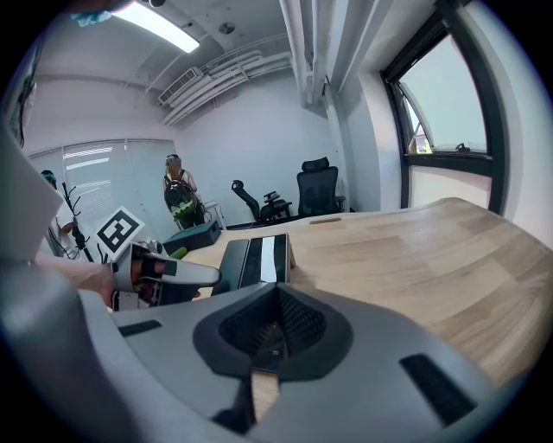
Question: Depth to the phone at 255,259, please. (Unit: m) Answer in a sentence.
Answer: Its depth is about 0.18 metres.

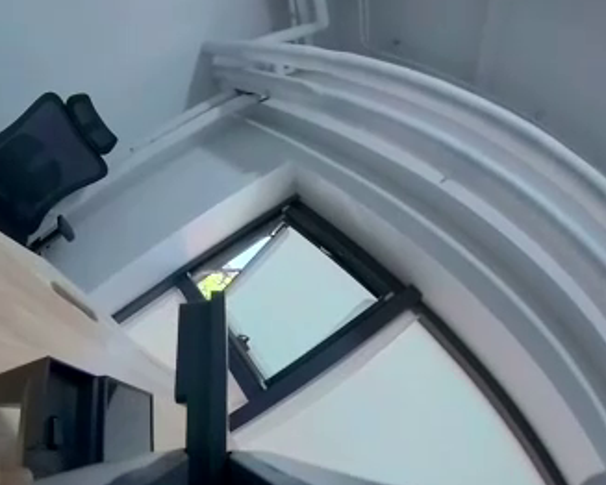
Question: Depth to the spot at 254,363, please. (Unit: m) Answer in a sentence.
Answer: Its depth is about 1.45 metres.

